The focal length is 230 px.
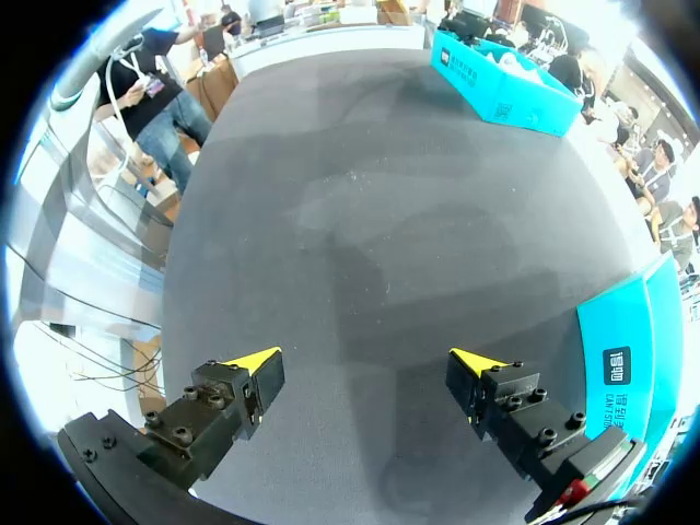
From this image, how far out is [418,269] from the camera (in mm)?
270

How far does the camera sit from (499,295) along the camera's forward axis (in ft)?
0.834

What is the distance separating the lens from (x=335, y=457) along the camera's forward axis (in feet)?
0.644

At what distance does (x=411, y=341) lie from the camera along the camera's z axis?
24.2cm

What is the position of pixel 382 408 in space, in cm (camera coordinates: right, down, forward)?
(1.8, 15.2, 21.7)

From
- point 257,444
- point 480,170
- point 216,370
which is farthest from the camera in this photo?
point 480,170

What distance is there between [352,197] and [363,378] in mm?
233

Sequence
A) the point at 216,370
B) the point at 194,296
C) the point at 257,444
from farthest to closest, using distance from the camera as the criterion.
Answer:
the point at 194,296 → the point at 257,444 → the point at 216,370

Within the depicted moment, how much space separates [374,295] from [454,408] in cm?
16.4

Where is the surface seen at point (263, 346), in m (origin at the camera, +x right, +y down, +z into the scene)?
(-0.122, 0.092, 0.244)

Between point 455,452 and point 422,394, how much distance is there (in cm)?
9.4

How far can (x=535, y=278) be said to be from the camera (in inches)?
10.21

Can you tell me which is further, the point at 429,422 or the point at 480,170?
the point at 480,170

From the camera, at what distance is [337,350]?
0.241 m

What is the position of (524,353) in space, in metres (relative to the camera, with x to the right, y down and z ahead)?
(0.202, 0.108, 0.227)

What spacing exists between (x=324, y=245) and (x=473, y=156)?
29.6 cm

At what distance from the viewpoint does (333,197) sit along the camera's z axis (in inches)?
12.21

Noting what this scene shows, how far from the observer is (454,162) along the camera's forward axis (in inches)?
13.01

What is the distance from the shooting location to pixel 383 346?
241mm

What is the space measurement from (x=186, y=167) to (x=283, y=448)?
1178 mm

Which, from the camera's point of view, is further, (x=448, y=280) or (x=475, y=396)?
(x=448, y=280)

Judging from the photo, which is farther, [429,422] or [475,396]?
[429,422]

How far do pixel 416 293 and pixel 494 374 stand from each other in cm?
19.3
